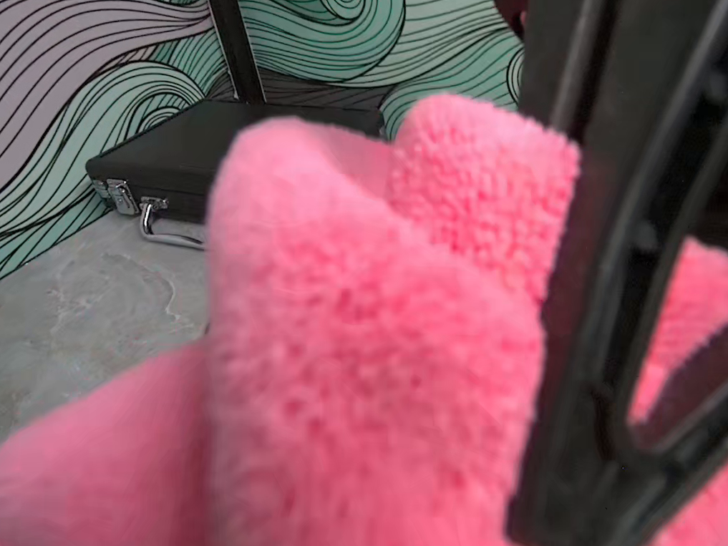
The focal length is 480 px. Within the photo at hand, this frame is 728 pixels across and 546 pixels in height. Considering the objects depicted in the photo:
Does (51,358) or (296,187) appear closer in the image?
(296,187)

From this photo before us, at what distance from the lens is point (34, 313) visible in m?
0.55

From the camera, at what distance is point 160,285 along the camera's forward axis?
54.5cm

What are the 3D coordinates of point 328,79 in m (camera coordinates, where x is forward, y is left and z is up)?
(0.786, 0.053, 0.294)

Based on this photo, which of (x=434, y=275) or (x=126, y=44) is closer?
(x=434, y=275)

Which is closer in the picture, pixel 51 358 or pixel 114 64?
pixel 51 358

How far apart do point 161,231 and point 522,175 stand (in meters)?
0.62

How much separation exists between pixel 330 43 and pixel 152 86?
25.6cm

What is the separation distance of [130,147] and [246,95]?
257 millimetres

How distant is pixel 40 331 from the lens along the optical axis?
525 millimetres

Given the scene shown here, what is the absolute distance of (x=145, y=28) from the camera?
71.9 cm

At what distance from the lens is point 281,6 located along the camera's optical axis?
0.75 meters

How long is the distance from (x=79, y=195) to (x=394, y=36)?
17.91 inches

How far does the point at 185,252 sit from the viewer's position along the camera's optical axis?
0.58m

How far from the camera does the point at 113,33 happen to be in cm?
68.7

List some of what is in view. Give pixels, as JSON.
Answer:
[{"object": "cloth", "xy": [349, 380]}]

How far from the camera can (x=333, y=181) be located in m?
0.06

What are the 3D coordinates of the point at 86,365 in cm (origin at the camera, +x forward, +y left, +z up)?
(47.5, 22.3, -6.9)
